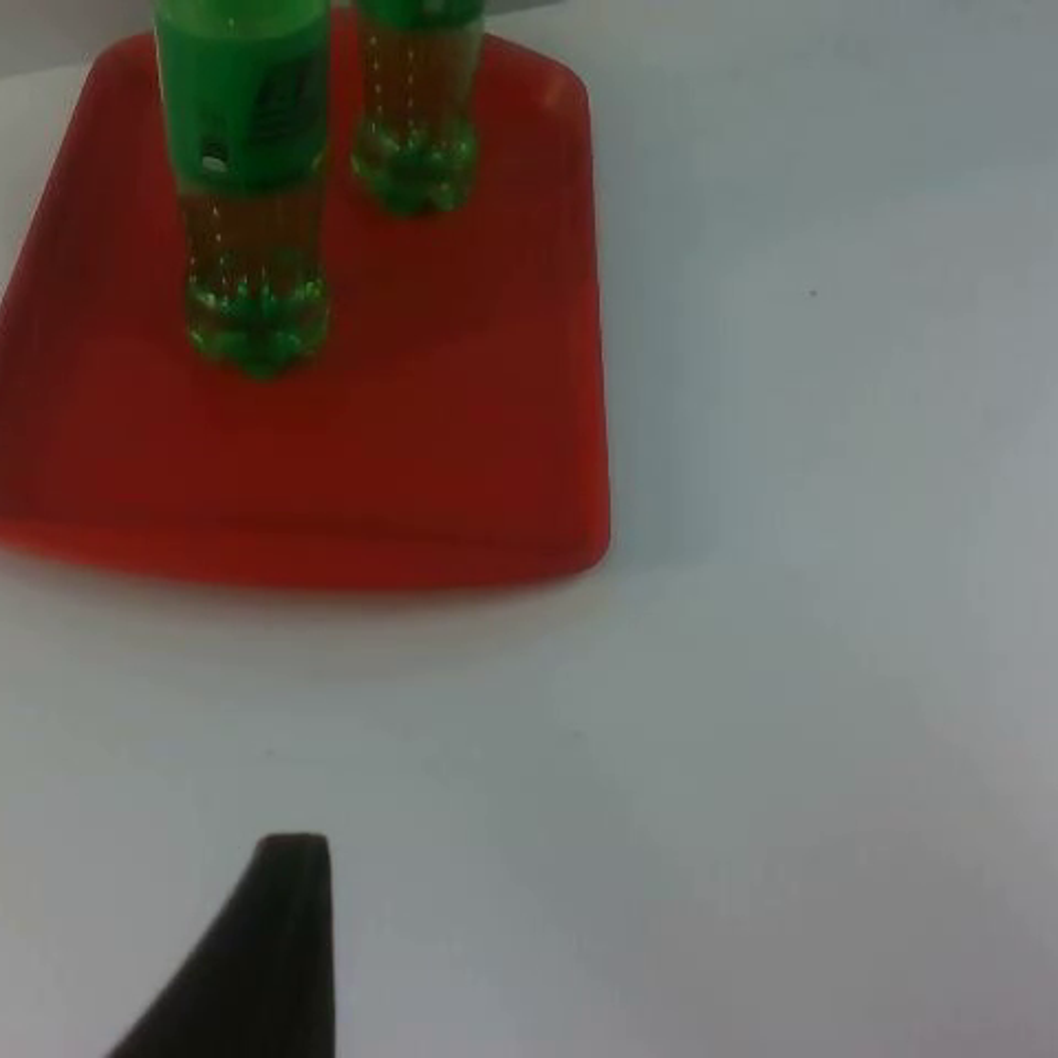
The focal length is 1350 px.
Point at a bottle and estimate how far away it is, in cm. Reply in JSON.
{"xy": [241, 60], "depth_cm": 45.0}
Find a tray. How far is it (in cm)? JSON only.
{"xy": [433, 457], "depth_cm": 54.1}
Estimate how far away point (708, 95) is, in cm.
72.6
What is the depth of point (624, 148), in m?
0.69
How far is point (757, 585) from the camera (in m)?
0.51
